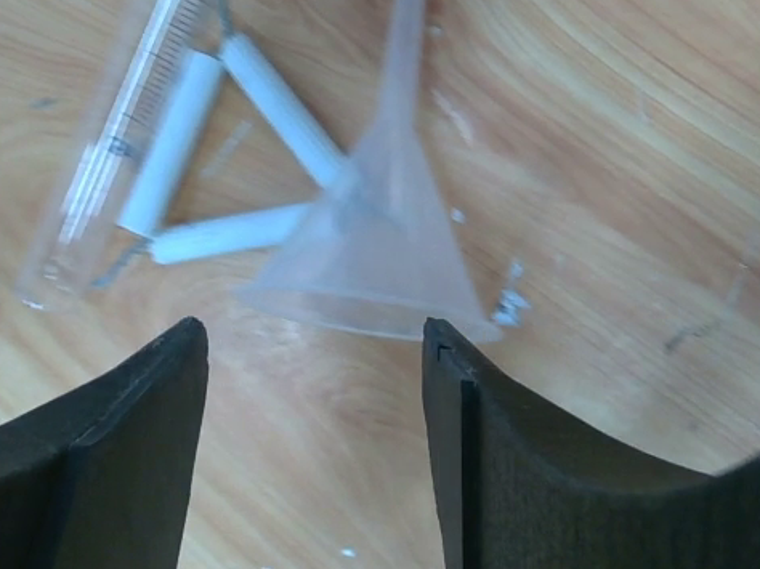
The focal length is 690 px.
### Tell me how much farther the gripper must advance to line up with the funnel at (364, 274).
38 mm

### The small tube at (250, 68): how far in front of the fingers, along the direction the hand points?
82 mm

### gripper has to go right for the small tube at (250, 68)? Yes or no?
No

### In image terms, is the funnel at (364, 274) left of the end effector? Yes or no?
No

